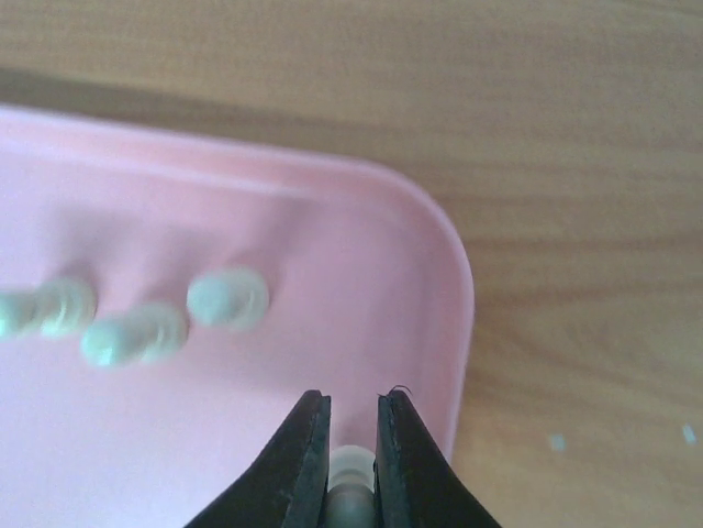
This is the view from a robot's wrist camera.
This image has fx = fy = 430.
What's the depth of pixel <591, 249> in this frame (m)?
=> 0.118 m.
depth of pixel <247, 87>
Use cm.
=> 12.3 cm.
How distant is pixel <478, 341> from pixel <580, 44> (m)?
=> That's roughly 0.089 m.
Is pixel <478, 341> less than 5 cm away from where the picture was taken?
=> No
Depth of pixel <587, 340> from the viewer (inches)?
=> Roughly 4.6 in from the viewpoint.
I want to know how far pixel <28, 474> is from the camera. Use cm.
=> Around 11.6 cm.
